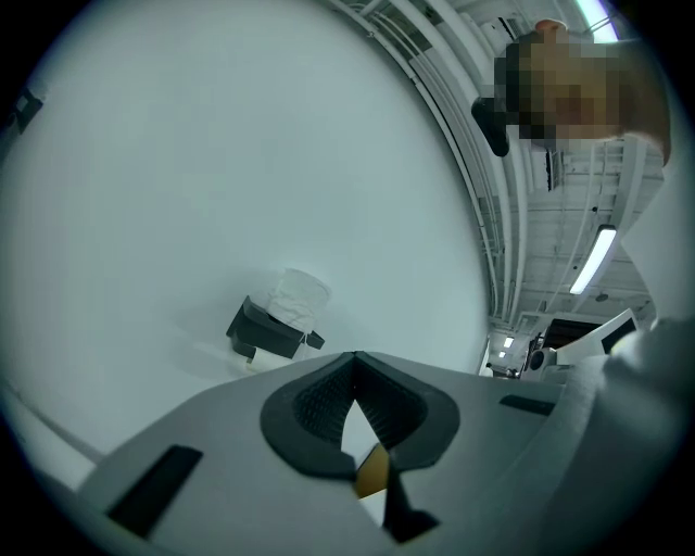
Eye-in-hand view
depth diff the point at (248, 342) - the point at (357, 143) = -19.4 cm.
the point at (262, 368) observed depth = 24.3 cm.
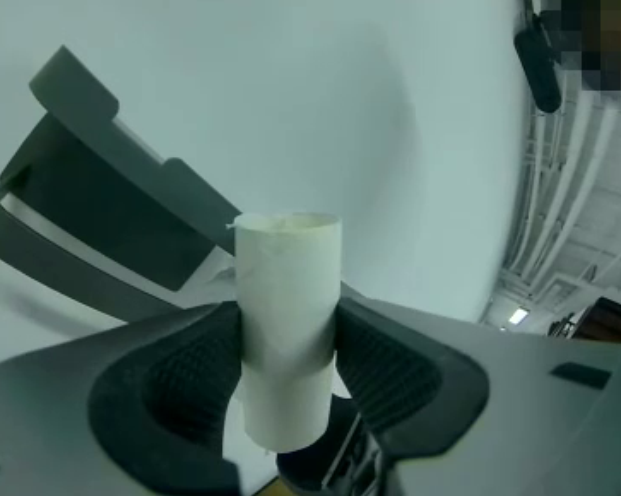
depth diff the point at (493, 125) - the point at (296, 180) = 38.7 cm.
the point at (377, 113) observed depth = 29.3 cm.
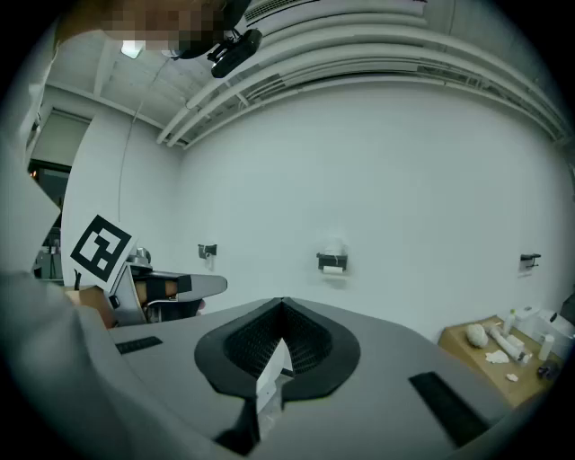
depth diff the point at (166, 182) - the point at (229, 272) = 45.0 cm.
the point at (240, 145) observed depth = 119.7 cm.
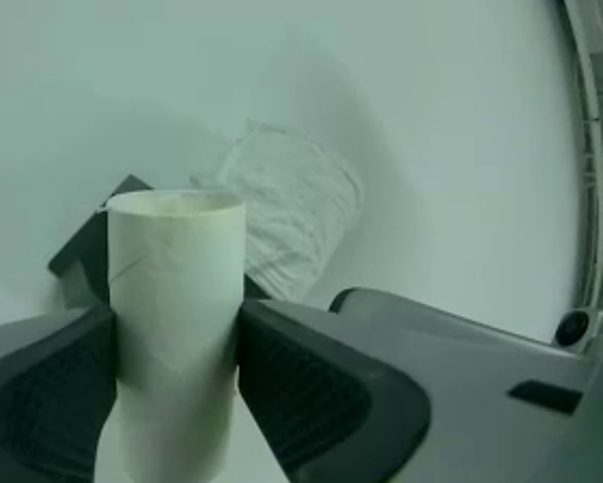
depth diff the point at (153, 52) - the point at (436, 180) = -30.3 cm.
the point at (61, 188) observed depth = 18.2 cm.
